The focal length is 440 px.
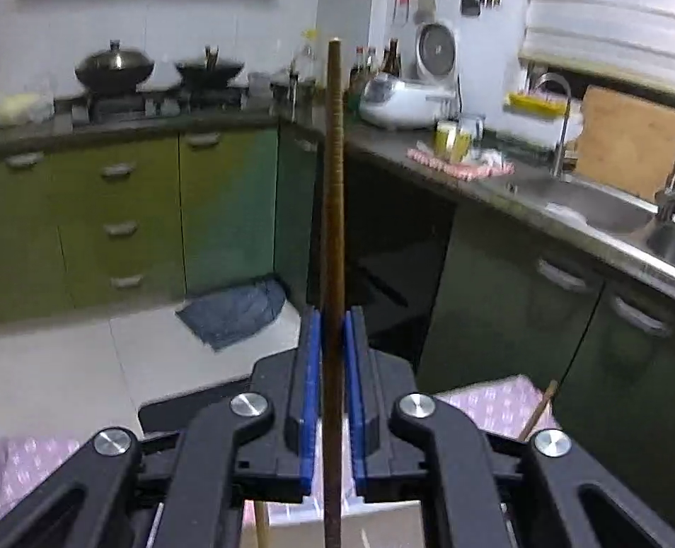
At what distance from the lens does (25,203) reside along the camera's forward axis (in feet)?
3.894

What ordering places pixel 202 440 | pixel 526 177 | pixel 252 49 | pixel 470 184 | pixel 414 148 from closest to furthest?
pixel 202 440, pixel 470 184, pixel 526 177, pixel 414 148, pixel 252 49

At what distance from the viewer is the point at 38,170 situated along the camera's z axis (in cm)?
116.2

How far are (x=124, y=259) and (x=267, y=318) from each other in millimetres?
620

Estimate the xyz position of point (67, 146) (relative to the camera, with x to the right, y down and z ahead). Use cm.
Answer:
(-88.8, -39.1, 118.5)

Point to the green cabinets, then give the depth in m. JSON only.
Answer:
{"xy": [108, 218], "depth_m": 1.392}

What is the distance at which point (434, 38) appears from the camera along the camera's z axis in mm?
1424

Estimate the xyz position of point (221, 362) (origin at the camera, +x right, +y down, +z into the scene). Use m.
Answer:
(-0.420, 0.330, 1.533)

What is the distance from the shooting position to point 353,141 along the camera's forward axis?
1247 millimetres

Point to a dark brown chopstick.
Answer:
[335,204]

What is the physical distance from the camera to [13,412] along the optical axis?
1107mm

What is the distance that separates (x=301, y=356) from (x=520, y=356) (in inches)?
36.14

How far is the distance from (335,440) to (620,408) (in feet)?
2.688

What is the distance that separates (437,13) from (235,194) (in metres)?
1.086

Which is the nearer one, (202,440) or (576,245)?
(202,440)

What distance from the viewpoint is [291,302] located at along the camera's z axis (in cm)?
186.6

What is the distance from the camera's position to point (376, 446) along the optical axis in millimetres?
78

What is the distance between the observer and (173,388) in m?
1.387

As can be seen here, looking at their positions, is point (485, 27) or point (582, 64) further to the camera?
point (485, 27)
